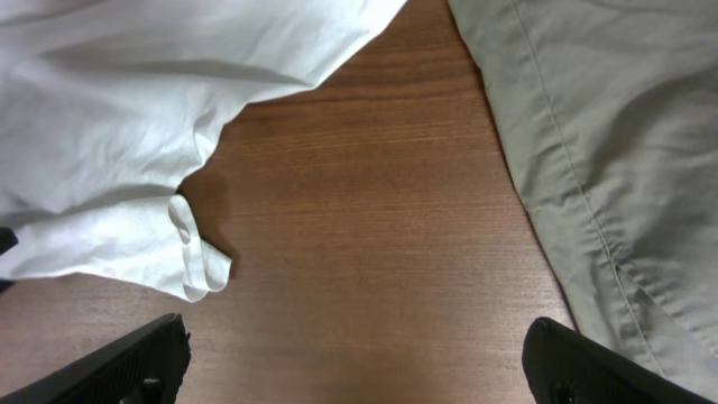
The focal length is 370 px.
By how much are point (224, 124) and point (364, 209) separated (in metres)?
0.12

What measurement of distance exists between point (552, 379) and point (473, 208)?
165mm

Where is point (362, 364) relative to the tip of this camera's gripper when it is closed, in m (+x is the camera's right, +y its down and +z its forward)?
(0.006, 0.091, 0.186)

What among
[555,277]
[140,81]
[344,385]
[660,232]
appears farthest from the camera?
[344,385]

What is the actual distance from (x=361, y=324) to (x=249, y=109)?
6.97 inches

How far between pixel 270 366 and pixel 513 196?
0.749ft

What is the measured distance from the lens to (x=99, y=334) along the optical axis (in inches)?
12.77

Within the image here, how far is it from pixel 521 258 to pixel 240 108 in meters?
0.22

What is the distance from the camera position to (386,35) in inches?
9.00

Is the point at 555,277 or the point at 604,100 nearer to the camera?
the point at 604,100

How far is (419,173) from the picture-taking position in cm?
24.2

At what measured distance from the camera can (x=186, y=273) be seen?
0.29 metres

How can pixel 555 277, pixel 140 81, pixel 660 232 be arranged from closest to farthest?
pixel 660 232 < pixel 555 277 < pixel 140 81

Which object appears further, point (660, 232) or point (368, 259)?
point (368, 259)

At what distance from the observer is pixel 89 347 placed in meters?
0.33

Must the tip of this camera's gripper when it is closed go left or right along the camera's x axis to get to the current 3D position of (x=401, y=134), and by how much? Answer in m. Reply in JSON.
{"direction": "right", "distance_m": 0.030}

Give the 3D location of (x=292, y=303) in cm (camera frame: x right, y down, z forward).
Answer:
(-4.9, 7.9, 28.1)

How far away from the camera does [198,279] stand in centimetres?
29.2

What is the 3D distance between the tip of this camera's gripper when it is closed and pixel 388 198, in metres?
0.16

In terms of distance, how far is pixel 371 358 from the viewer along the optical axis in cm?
27.8

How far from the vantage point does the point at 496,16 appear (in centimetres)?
20.4

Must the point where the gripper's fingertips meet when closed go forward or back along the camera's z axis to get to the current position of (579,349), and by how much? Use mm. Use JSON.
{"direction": "back", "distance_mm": 21}

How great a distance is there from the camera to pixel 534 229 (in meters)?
0.24

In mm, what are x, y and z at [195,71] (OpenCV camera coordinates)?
(-113, -92, 257)

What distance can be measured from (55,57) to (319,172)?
22.3 centimetres

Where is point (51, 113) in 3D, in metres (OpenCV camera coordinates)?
(-0.242, -0.069, 0.286)
